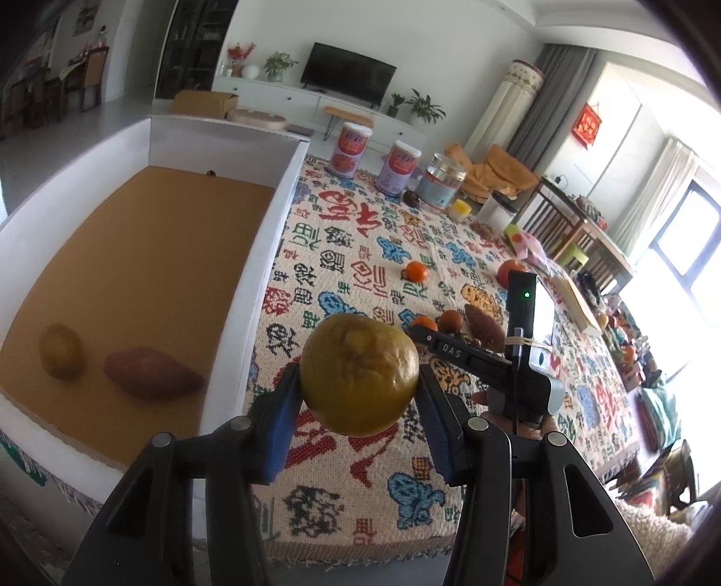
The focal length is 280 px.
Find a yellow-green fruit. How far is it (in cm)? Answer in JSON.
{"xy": [359, 365], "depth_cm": 9.8}
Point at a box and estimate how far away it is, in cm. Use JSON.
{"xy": [191, 102], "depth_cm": 183.1}
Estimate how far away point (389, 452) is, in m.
0.227
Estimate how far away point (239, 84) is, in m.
2.004
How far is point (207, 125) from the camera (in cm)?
34.1
